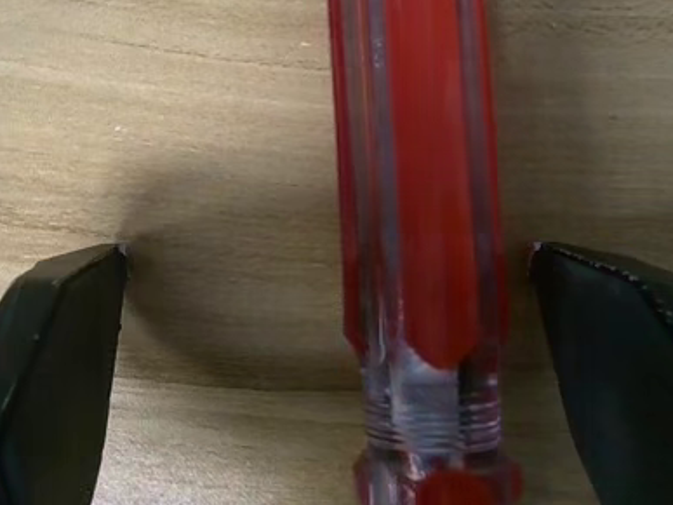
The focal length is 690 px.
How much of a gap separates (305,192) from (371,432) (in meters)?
0.04

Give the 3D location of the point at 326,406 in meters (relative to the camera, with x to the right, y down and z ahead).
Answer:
(-0.002, 0.023, 0.105)

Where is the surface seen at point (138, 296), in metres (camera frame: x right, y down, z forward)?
(-0.031, 0.007, 0.105)

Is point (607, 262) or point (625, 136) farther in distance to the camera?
point (625, 136)

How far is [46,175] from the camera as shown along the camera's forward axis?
0.349ft

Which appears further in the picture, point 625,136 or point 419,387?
point 625,136

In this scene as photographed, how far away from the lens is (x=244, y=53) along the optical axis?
0.11 meters

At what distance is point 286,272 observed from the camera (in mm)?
106

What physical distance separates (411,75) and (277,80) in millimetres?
27

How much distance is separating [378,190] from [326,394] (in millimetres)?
33

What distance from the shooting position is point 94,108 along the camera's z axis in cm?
10.8

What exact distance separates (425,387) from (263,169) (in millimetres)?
41

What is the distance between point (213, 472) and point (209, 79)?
0.06 metres

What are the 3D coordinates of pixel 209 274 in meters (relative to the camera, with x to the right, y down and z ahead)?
(-0.020, 0.003, 0.106)

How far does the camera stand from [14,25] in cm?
10.8

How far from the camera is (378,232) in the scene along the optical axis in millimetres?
92

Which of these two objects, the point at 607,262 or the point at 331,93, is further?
the point at 331,93

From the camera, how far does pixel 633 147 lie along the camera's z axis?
0.11 metres

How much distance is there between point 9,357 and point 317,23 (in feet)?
0.23

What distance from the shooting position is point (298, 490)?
0.10 m

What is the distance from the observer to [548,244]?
3.95 inches
